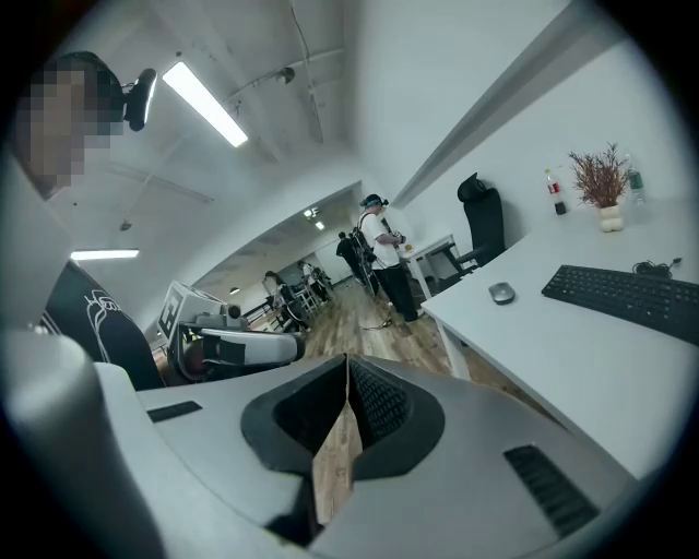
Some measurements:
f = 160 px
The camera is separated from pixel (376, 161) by two hundred eight centimetres.
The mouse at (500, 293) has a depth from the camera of thirty-four centimetres.
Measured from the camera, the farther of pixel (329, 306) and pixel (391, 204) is pixel (329, 306).
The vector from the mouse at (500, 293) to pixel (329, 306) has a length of four hundred forty-one centimetres.
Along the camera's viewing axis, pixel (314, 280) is four hundred forty-eight centimetres out.
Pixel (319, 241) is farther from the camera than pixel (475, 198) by three hundred forty-four centimetres.
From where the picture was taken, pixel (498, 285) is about thirty-seven centimetres away.
